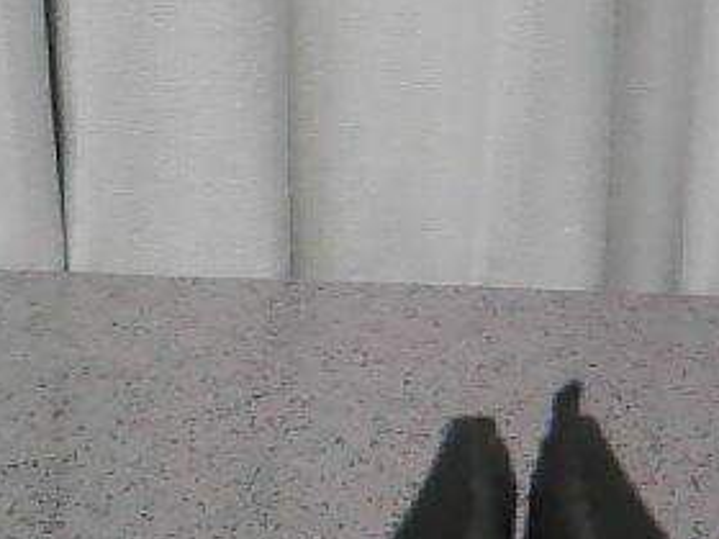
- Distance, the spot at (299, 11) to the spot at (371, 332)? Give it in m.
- 0.165 meters.
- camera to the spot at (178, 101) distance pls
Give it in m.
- 0.608 meters.
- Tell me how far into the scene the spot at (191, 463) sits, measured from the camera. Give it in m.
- 0.473 meters.
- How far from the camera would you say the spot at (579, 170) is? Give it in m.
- 0.614 meters.
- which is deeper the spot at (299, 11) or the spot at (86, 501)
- The spot at (299, 11).
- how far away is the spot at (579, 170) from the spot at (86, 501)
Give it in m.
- 0.285 meters.
